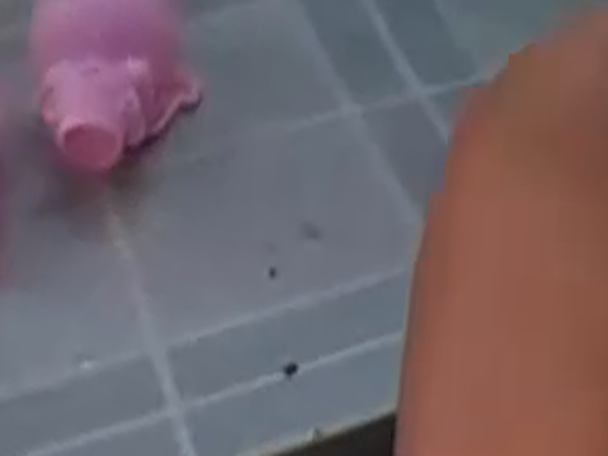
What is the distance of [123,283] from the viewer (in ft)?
1.51

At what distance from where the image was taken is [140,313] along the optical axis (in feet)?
1.49

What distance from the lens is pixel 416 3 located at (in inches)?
21.19

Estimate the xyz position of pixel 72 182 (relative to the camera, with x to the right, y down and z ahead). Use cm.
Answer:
(-8.4, -1.7, 47.8)

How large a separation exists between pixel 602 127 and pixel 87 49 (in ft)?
0.95

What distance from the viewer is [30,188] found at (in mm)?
476

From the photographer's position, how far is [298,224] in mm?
470

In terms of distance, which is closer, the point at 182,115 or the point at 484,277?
the point at 484,277

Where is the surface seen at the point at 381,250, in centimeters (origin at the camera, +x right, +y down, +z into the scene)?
(2.8, 0.8, 46.8)

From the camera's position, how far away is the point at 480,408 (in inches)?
8.84

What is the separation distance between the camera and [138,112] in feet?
1.57

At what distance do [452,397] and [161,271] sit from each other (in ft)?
0.82

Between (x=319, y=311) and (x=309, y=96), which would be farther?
(x=309, y=96)

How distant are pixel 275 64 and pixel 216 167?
2.24 inches

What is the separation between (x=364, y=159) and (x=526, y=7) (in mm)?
99

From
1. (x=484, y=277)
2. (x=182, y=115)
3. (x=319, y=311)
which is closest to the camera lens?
(x=484, y=277)

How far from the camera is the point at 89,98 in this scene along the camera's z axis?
1.513 ft

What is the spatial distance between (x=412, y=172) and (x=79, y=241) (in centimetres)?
12.8

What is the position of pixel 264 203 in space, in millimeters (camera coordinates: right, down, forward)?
(-14, -9, 482)

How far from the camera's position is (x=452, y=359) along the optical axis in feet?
0.75

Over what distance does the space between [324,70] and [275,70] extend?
0.78 inches

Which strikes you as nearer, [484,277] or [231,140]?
[484,277]

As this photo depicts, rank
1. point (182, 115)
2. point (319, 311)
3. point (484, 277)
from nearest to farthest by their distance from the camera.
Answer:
point (484, 277), point (319, 311), point (182, 115)
